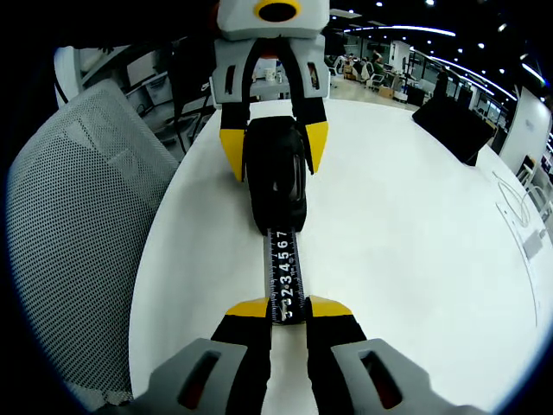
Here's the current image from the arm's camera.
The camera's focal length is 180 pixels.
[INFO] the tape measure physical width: 2.3cm
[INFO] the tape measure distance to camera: 12.9cm
